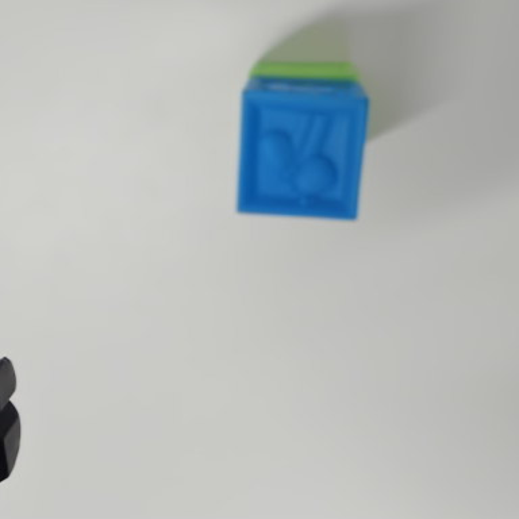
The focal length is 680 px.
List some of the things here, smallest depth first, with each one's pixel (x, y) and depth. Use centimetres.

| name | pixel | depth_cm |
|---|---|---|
| blue block | [303, 141] | 29.2 |
| green block | [310, 70] | 35.1 |

